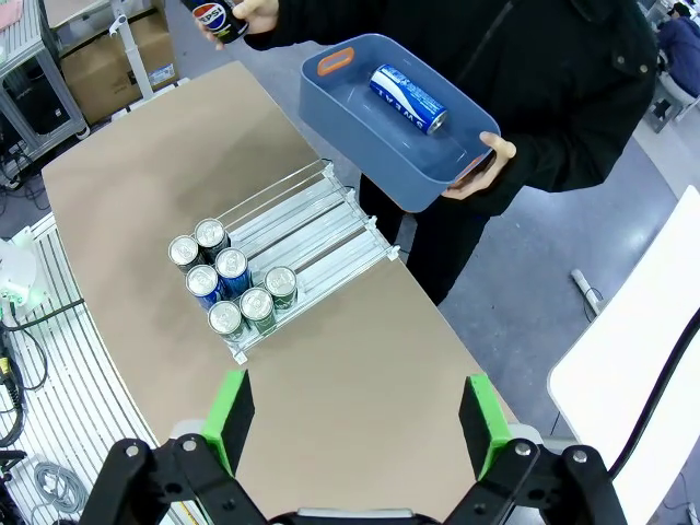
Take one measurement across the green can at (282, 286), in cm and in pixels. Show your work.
Physical size ≈ 4.3 cm
Opposite edges: (270, 293), (295, 281)
Size in pixels = √((295 − 270)² + (293 − 281)²) = 28 px
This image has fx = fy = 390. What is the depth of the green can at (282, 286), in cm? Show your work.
Depth = focal length × physical size ÷ size in pixels = 390 × 4.3 ÷ 28 = 59.9 cm
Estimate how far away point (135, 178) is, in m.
0.778
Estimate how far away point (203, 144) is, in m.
0.827
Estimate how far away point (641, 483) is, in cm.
71.6
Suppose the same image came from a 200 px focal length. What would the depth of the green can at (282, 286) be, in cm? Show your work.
Depth = focal length × physical size ÷ size in pixels = 200 × 4.3 ÷ 28 = 30.7 cm
